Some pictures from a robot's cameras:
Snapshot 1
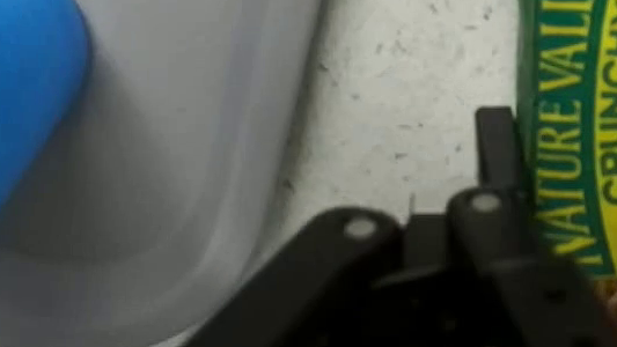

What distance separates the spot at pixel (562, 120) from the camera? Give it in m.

0.139 m

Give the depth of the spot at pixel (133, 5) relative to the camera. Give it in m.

0.223 m

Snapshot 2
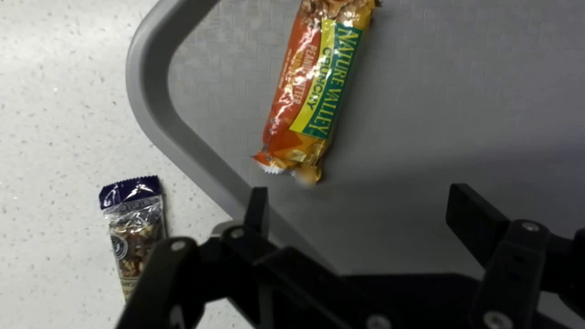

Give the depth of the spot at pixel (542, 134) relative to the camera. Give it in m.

0.224 m

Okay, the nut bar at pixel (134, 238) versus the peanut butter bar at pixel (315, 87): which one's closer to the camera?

The peanut butter bar

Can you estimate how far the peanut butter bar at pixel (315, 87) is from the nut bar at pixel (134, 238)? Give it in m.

0.159 m

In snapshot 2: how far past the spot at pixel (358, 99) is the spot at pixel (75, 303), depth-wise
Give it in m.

0.036 m

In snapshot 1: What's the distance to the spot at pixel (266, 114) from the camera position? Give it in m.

0.217 m

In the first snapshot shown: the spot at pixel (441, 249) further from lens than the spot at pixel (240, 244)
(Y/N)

N

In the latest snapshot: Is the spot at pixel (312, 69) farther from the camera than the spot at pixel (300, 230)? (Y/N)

N

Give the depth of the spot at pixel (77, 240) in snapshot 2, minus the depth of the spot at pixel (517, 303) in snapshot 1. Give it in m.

0.154 m

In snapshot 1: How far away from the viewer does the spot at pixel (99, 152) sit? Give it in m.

0.244 m

